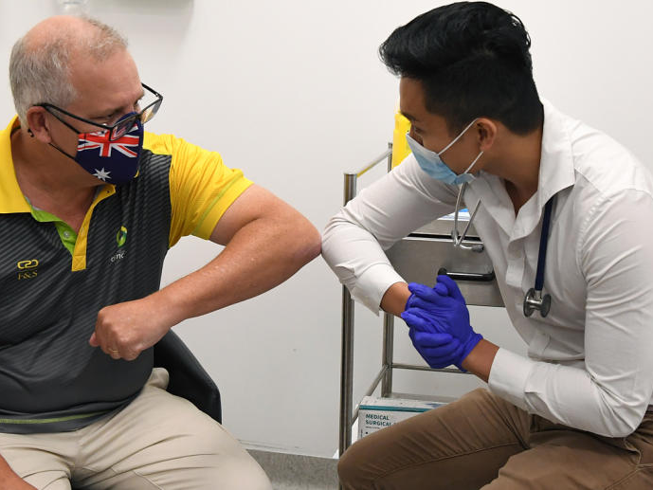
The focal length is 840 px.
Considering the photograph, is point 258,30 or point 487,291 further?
point 258,30

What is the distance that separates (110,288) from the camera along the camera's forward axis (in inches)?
59.8

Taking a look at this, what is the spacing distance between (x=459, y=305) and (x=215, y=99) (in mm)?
1183

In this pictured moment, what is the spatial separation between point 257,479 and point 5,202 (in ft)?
2.17

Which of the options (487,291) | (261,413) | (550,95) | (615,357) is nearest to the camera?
(615,357)

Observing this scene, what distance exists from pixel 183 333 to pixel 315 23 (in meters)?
1.00

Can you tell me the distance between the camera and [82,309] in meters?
1.51

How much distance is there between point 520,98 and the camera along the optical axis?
4.27 ft

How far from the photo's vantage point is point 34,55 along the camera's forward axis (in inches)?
54.5

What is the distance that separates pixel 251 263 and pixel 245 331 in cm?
103

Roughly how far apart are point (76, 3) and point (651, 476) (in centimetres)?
187

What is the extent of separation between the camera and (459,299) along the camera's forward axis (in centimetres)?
142

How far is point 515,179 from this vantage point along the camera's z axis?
1.38 meters

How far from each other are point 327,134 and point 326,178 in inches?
4.9

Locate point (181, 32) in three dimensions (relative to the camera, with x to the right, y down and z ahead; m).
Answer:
(-0.40, -0.59, 2.30)

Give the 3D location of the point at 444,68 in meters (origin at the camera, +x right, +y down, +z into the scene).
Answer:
(0.18, -0.27, 1.28)

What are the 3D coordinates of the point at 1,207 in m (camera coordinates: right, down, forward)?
(-0.56, -0.06, 1.41)

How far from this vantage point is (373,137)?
2.25m

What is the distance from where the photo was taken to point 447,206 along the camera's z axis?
63.8 inches

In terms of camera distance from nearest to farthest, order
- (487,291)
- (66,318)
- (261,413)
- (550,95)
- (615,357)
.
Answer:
1. (615,357)
2. (66,318)
3. (487,291)
4. (550,95)
5. (261,413)

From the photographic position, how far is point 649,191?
125 cm

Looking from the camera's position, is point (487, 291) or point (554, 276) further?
point (487, 291)
